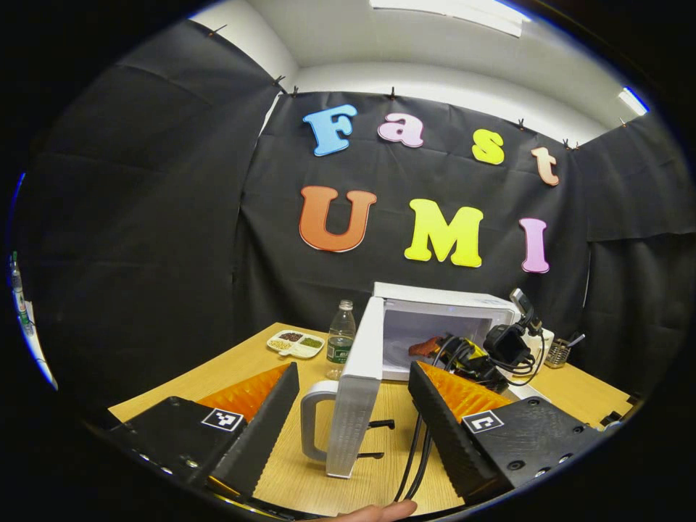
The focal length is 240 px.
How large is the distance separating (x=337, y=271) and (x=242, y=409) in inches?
31.98

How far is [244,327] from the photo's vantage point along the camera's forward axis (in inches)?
34.86

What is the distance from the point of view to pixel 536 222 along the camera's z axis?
2.623 feet

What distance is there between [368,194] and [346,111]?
0.535 m

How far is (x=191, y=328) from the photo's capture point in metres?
0.680

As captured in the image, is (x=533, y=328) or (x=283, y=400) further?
(x=533, y=328)

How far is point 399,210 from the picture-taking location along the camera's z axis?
35.83 inches

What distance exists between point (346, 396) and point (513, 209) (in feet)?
3.605

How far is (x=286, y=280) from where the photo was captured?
88.3 centimetres

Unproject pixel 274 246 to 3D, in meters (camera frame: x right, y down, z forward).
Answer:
(-0.291, -0.064, 0.881)

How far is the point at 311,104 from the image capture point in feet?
3.002

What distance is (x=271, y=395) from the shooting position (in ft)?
0.315

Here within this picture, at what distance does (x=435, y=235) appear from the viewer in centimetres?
89.4

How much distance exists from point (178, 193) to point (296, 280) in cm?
58.1

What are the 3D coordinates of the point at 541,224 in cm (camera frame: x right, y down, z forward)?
(90.1, -20.2, 79.1)

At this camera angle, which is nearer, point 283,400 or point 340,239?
point 283,400

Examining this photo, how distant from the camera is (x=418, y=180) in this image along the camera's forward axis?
913 millimetres

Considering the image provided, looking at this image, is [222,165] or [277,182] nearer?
[222,165]

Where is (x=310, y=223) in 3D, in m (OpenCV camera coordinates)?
(-0.149, -0.168, 0.900)

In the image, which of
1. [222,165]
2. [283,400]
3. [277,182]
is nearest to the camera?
[283,400]

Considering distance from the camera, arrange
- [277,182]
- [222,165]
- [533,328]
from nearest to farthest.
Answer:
[533,328], [222,165], [277,182]

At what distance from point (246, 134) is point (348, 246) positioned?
70.7 centimetres

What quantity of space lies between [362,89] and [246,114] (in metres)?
0.647
